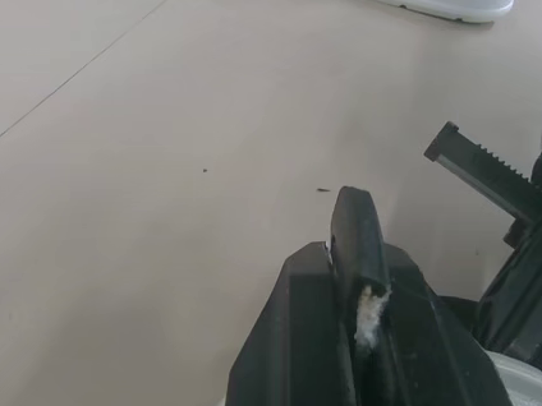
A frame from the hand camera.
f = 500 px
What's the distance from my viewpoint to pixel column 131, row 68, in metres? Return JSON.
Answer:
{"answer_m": 0.286}
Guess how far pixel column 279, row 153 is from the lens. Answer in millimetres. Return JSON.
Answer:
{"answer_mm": 247}
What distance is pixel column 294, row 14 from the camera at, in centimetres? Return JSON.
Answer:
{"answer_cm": 36.2}
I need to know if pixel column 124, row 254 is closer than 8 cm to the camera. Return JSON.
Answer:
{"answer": false}
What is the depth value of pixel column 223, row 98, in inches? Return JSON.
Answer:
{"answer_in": 10.8}
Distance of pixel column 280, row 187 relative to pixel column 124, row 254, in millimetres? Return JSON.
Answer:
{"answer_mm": 75}
